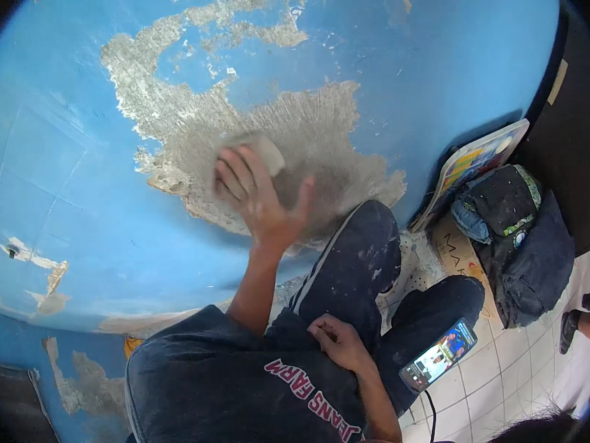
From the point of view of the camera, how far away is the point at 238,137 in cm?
23.5

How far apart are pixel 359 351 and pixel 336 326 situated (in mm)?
64

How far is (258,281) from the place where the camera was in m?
0.358

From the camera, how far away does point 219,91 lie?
17.6 centimetres

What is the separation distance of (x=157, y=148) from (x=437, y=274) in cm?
98.8

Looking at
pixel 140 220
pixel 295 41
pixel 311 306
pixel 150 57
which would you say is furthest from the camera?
pixel 311 306

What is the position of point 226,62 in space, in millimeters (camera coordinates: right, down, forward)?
(-59, -136, 153)

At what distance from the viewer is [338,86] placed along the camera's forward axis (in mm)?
215

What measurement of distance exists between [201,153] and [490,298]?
0.797m

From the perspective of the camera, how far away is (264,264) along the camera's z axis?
0.346 meters

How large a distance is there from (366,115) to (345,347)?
37.1 cm

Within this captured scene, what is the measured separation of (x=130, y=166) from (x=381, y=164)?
39.3 cm

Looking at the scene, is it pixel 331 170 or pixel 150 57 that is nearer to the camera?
pixel 150 57

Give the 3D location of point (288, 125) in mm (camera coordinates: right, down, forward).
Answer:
(-7, -111, 247)

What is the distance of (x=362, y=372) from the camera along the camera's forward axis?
1.024 feet

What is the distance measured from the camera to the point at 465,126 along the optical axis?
1.084ft

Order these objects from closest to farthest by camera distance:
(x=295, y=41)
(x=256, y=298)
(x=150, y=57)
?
(x=150, y=57)
(x=295, y=41)
(x=256, y=298)

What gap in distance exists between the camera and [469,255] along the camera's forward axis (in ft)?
1.692

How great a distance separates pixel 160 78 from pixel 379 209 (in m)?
0.443

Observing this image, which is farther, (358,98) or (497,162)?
(497,162)

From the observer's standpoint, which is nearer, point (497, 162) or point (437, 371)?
point (437, 371)

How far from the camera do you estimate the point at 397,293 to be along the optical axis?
0.833m

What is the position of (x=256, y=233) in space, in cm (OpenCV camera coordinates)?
(-5.7, 1.7, 33.0)
